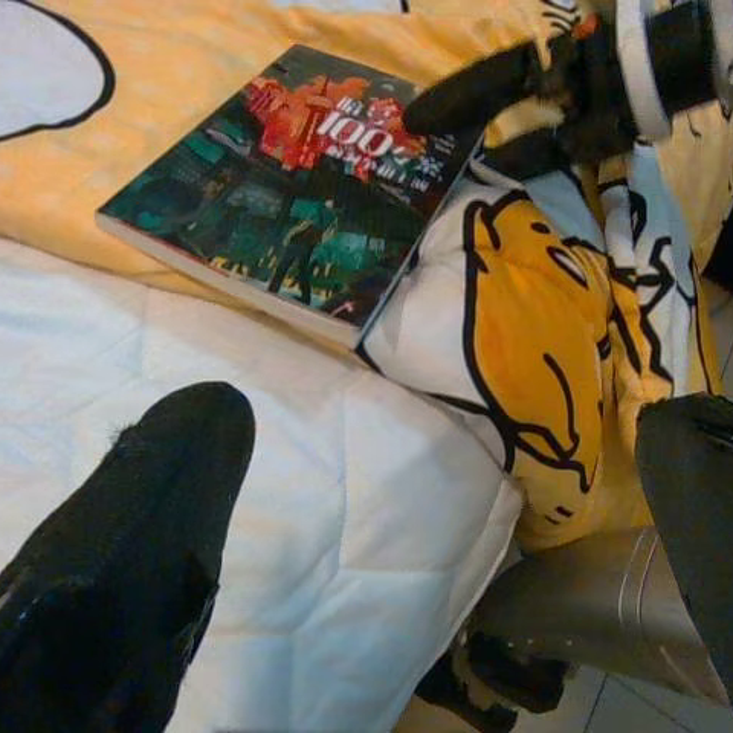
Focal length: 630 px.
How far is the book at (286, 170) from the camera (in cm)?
32.9
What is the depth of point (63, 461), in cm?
24.4
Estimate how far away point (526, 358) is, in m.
0.308
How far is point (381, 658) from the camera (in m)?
0.269
